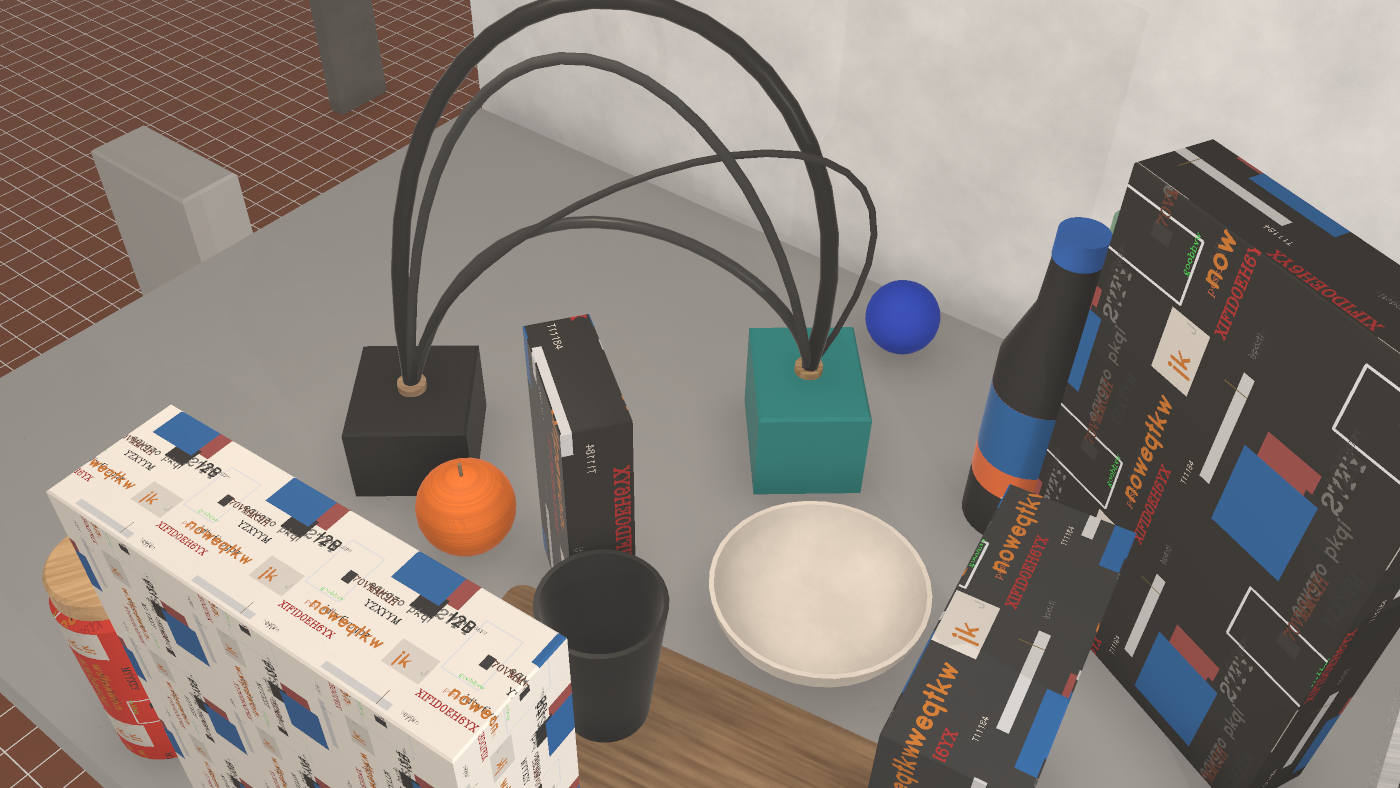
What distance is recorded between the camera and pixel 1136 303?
2.083 feet

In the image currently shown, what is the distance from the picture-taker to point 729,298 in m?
1.01

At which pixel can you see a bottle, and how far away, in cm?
[1035, 372], 73.1 cm

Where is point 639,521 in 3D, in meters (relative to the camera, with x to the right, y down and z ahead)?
(-0.041, 0.085, 0.833)

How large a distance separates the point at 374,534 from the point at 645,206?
72.3 centimetres

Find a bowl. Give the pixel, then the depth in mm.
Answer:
(820, 593), 787 mm

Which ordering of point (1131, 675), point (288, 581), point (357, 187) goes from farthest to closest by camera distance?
point (357, 187), point (1131, 675), point (288, 581)

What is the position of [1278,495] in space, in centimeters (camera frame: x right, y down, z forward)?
(27.3, 4.8, 58.7)

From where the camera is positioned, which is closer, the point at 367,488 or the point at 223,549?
the point at 223,549

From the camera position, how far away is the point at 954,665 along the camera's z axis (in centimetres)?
51.8

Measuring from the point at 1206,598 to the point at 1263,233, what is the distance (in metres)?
0.20

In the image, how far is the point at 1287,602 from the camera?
60.2 cm

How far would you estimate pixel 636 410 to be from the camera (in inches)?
35.88

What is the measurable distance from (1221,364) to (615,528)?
322mm

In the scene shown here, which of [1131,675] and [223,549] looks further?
[1131,675]

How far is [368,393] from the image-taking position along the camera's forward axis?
2.721ft

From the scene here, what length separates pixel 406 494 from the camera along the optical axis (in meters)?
0.84

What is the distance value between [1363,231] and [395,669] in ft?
2.22

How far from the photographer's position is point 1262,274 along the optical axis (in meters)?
0.56
